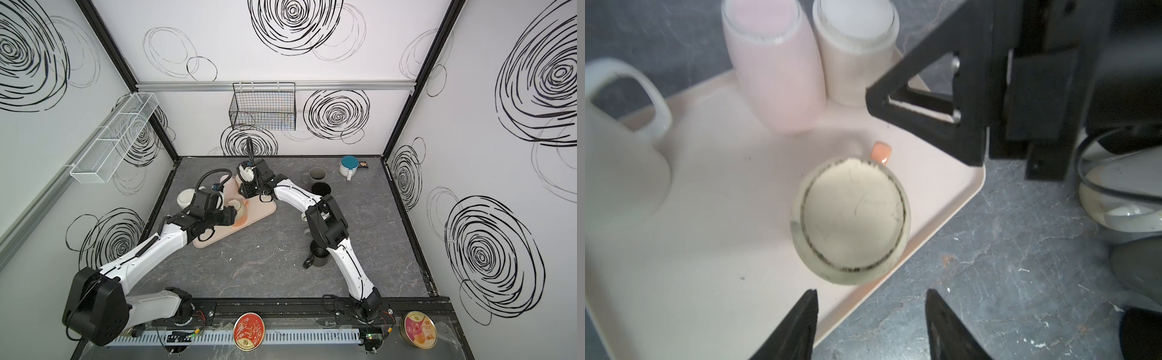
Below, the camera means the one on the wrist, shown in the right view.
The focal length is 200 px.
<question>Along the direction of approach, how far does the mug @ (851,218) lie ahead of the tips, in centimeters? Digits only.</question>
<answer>4</answer>
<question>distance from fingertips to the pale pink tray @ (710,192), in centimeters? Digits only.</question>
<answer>20</answer>
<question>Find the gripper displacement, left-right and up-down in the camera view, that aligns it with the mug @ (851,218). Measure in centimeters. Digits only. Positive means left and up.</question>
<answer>1, 1</answer>
